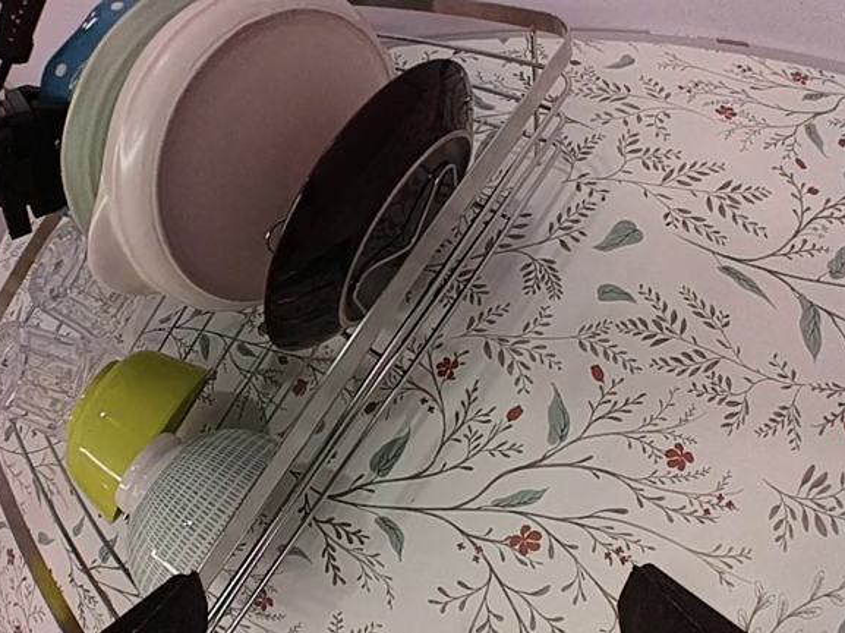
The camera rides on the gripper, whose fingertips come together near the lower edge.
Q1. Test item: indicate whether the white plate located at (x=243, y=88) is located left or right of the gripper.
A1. Going by the photo, left.

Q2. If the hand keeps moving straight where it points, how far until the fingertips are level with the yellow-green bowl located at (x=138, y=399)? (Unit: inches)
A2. Close to 5.4 inches.

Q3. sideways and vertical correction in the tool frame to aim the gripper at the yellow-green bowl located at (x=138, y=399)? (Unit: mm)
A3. It's 139 millimetres to the left and 36 millimetres down.

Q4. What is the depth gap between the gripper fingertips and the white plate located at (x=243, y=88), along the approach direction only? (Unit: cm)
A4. 15.7 centimetres from the fingertips.

